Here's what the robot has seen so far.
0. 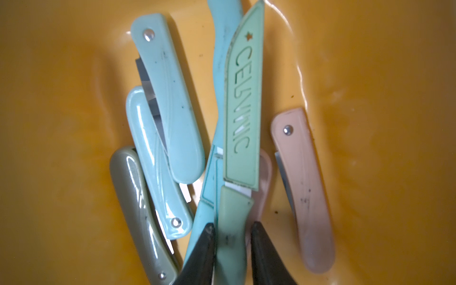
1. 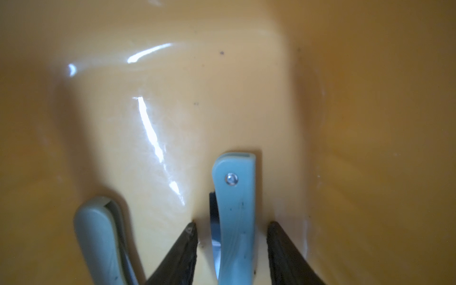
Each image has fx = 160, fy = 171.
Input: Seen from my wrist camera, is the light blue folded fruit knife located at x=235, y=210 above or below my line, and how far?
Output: 23 mm up
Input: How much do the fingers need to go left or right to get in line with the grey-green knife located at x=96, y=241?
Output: 74 mm left
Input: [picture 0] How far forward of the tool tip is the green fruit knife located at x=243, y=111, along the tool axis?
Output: about 11 mm
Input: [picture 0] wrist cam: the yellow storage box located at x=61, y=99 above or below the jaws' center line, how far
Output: 68 mm up
